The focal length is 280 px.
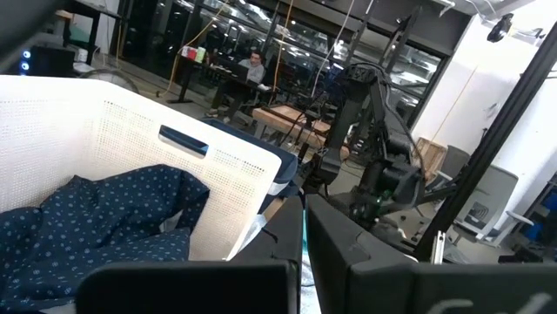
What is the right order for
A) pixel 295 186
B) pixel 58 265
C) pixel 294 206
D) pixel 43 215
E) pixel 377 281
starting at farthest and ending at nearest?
pixel 295 186, pixel 43 215, pixel 58 265, pixel 294 206, pixel 377 281

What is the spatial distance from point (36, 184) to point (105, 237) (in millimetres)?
121

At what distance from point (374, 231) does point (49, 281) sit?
0.767 meters

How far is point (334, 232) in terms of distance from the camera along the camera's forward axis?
74 mm

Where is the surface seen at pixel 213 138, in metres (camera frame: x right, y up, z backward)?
(-0.093, 0.030, -0.394)

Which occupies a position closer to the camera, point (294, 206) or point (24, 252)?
point (294, 206)

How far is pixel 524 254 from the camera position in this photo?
2.471ft

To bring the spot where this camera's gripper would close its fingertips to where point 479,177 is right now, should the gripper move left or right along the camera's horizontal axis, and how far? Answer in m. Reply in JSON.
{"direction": "right", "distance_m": 0.502}

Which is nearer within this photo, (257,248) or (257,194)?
(257,248)

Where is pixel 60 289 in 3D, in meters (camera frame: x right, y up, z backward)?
(-0.188, -0.111, -0.238)

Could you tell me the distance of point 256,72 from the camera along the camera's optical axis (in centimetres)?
389.5

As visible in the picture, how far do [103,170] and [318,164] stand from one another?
0.538m

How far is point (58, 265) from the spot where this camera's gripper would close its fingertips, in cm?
30.2

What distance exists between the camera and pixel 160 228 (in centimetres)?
40.0

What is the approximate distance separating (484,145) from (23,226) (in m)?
0.907

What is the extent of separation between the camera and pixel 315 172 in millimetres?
812

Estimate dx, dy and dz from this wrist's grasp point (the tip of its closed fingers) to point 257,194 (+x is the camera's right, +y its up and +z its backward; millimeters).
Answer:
(-42, -28, -280)

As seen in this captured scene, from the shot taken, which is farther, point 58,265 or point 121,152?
point 121,152

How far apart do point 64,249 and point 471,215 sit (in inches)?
121.86

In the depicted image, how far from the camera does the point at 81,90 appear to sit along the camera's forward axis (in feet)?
1.253

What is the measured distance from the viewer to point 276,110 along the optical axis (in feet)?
7.653

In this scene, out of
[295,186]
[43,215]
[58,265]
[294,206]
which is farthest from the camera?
[295,186]

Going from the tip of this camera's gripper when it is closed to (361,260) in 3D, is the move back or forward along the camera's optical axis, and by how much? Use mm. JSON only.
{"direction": "back", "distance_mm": 50}

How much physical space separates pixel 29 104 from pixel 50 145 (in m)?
0.065

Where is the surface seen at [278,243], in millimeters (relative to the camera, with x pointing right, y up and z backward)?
(-1, -20, -67)

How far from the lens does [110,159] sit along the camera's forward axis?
16.63 inches

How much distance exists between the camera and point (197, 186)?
0.396 m
